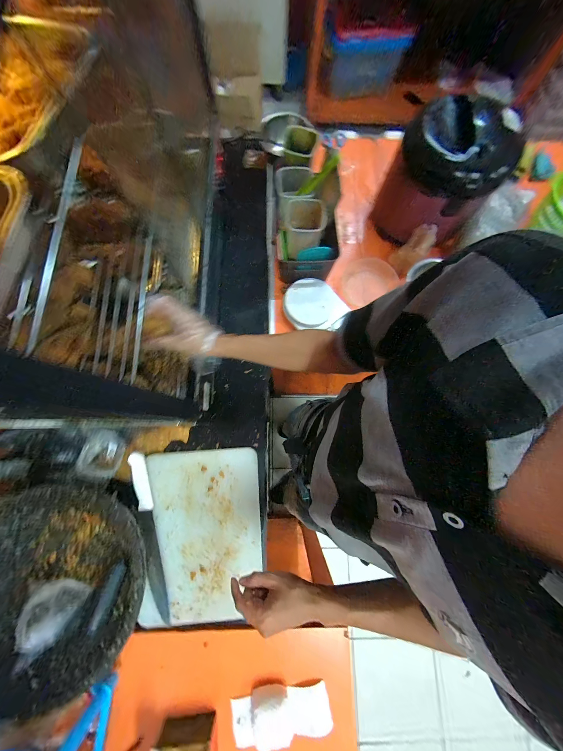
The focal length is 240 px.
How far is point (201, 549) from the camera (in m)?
0.539
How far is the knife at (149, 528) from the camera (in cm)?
54.6
